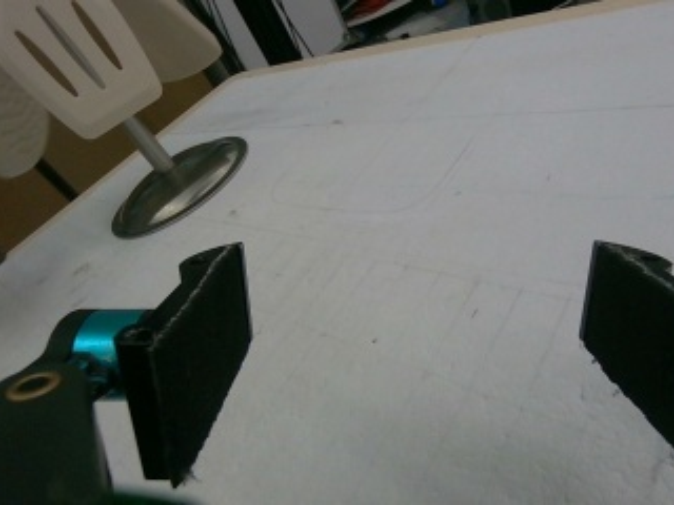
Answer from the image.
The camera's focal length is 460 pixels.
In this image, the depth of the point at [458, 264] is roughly 8.3 inches.
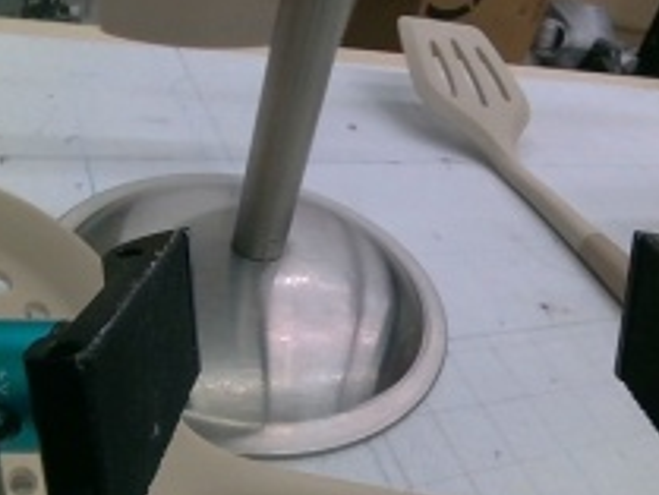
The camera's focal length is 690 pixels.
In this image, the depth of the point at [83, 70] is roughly 14.2 inches.
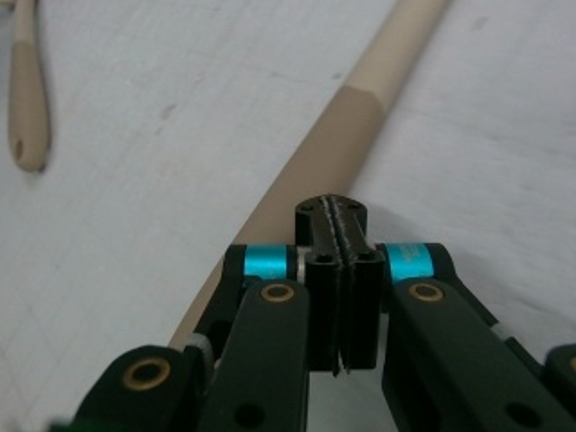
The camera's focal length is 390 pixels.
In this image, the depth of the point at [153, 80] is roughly 7.6 inches.
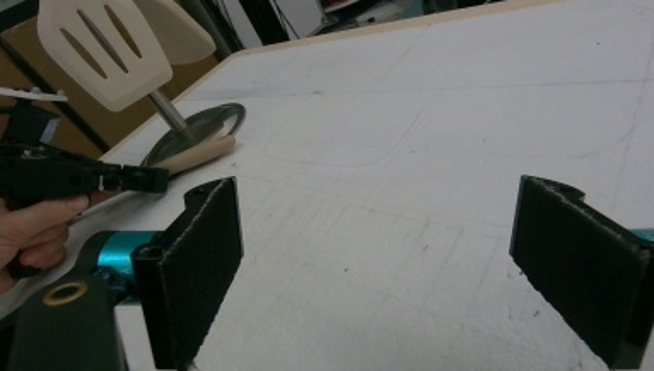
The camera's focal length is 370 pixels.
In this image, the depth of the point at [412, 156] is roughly 9.9 inches.
